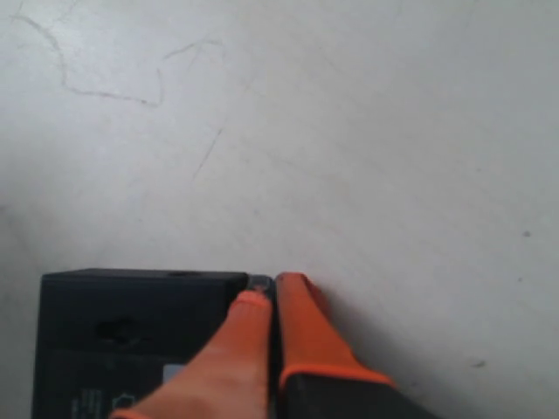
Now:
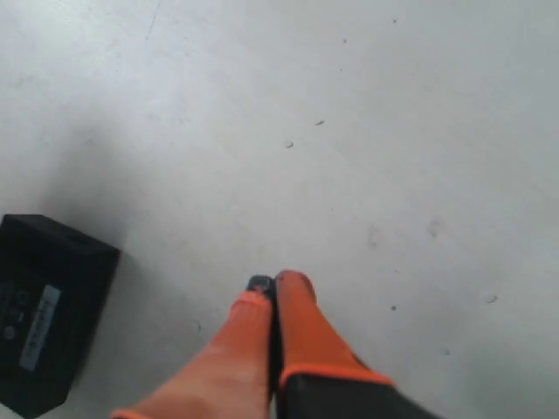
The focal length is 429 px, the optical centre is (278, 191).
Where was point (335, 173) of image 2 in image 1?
out of view
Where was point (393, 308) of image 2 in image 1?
out of view
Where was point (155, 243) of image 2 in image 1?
out of view
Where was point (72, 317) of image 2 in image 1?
out of view
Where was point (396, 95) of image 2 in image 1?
out of view
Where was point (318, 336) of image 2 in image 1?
on the gripper
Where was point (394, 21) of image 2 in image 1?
out of view
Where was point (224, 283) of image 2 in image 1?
out of view
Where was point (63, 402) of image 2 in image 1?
out of view
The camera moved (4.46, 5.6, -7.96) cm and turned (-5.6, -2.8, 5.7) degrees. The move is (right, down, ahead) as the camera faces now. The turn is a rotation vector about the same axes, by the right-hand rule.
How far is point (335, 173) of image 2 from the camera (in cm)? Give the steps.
Same point in image 1: out of view, so can't triangulate
Depth by eye: about 19.5 cm
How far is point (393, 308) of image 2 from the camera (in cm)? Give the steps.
Same point in image 1: out of view, so can't triangulate
Depth by eye: about 19.0 cm
